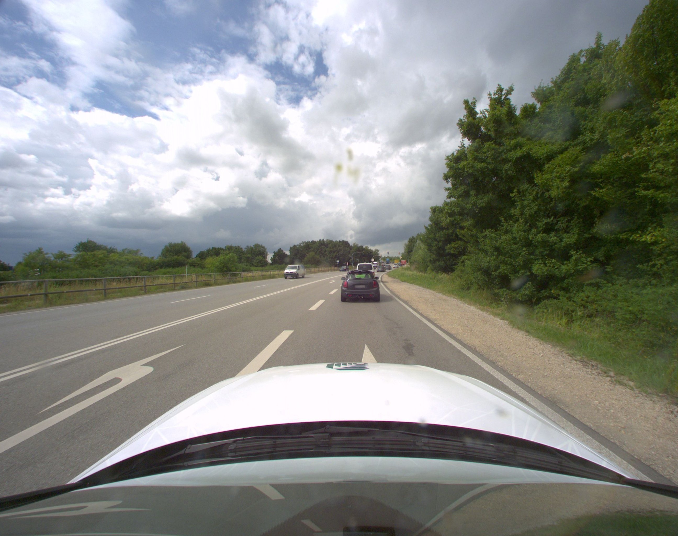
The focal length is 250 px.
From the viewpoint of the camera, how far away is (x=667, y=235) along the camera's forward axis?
536 centimetres

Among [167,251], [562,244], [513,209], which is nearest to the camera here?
[562,244]

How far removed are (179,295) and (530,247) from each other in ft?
60.2

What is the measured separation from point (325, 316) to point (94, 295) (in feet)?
51.4

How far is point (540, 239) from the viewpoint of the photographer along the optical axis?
8539 mm

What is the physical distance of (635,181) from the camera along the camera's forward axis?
6132 mm

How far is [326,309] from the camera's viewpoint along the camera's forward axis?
359 inches

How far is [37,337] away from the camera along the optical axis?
19.8ft

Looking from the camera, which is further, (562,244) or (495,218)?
(495,218)

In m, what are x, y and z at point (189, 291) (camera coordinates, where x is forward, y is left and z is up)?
(17.73, 10.78, -1.76)

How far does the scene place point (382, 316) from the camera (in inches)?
305

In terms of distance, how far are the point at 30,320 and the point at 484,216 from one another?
17.7 meters

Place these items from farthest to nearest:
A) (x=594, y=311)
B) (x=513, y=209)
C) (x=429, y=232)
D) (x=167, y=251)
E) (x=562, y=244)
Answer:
1. (x=167, y=251)
2. (x=429, y=232)
3. (x=513, y=209)
4. (x=562, y=244)
5. (x=594, y=311)

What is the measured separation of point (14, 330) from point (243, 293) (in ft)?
31.5

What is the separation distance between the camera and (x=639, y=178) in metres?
5.81

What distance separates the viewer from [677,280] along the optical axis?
582cm

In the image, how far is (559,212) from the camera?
30.9ft

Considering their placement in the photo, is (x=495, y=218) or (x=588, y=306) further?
(x=495, y=218)

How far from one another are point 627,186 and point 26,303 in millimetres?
23811

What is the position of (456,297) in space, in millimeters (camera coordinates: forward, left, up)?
(13763, -6100, -1675)

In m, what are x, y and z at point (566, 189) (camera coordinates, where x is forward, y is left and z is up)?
(7.33, -6.43, 2.20)

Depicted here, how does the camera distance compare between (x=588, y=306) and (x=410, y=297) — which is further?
(x=410, y=297)

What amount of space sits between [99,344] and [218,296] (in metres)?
9.91
